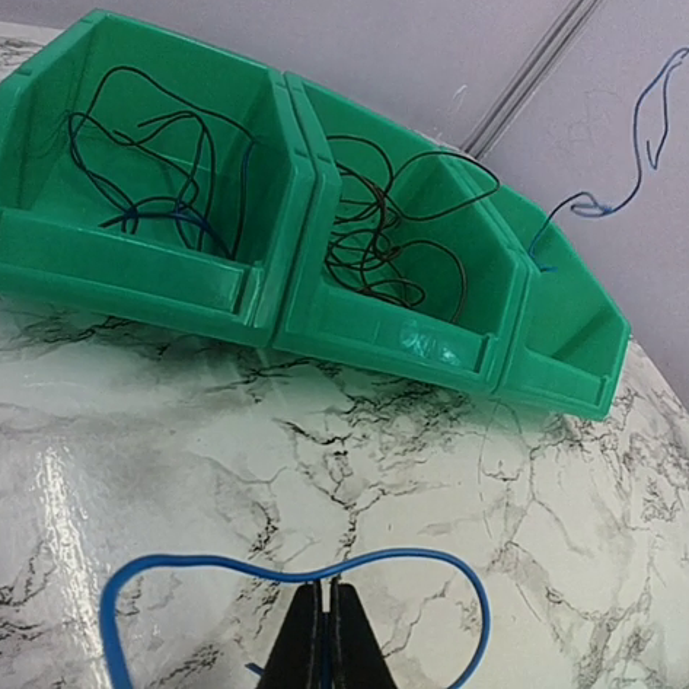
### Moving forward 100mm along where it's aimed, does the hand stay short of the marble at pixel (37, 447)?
No

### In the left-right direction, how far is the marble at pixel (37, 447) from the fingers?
Left: 93mm

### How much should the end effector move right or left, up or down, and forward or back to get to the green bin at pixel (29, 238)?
Left: 97mm, up: 62mm and forward: 79mm

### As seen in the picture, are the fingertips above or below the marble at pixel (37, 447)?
Below

